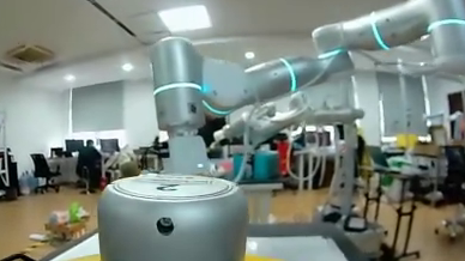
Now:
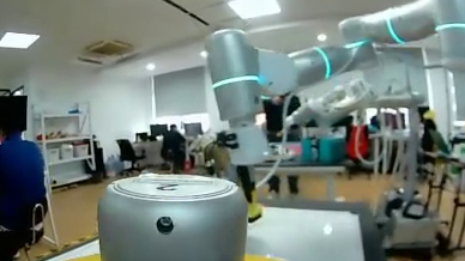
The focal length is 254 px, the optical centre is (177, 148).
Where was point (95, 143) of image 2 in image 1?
[9, 156]
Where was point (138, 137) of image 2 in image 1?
[53, 152]
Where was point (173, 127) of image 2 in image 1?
[89, 143]
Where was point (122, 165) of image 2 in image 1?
[37, 182]
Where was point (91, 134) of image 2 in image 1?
[5, 147]
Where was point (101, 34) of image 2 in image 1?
[23, 37]
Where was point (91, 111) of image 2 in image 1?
[7, 123]
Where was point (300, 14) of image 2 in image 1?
[230, 30]
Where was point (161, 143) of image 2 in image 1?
[76, 159]
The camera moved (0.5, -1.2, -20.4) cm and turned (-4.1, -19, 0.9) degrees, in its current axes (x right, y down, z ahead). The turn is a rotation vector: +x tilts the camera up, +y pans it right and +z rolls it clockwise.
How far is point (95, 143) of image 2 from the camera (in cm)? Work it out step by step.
Match in image 1: (9, 156)
Lens distortion: too large to triangulate
Depth ≈ 527.6 cm
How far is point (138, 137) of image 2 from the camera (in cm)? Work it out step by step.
Match in image 1: (53, 152)
Lens distortion: too large to triangulate
Depth ≈ 603.6 cm
